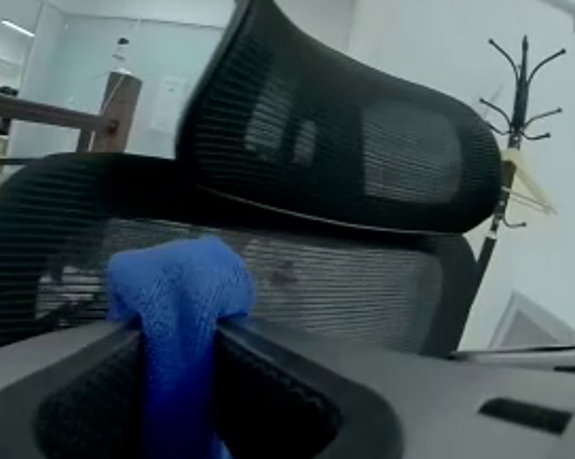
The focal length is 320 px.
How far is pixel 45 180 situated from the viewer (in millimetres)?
123

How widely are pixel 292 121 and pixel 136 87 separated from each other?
163.0cm

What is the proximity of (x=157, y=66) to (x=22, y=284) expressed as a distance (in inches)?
146.99

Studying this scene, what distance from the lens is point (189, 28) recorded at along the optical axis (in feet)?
9.877

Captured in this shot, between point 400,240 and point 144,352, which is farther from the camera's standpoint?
point 400,240

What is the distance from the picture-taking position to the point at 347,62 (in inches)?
10.73

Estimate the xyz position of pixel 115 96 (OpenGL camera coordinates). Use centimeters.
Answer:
(-85.2, 67.3, -136.2)

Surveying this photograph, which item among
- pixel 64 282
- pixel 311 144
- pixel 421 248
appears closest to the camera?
pixel 64 282

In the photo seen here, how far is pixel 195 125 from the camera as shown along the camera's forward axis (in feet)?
0.439

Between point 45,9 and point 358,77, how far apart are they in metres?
4.452

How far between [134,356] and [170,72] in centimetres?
370.7

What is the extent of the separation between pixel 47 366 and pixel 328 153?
8.94 inches

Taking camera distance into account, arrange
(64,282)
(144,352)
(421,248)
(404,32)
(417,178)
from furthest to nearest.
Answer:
(404,32) > (421,248) > (417,178) > (64,282) > (144,352)

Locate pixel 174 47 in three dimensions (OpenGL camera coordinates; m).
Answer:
(-1.174, 2.041, -3.049)

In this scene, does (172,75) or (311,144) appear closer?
(311,144)

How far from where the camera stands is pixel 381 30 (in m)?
1.310

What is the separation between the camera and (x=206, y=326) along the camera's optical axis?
0.099 metres

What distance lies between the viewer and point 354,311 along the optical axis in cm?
31.8

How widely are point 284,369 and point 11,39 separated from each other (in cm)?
439.0

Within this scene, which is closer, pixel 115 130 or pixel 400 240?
pixel 400 240

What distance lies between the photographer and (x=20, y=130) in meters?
2.789

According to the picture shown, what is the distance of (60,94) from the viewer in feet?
10.160

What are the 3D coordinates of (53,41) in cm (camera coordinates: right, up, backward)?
(-287.4, 239.2, -286.3)
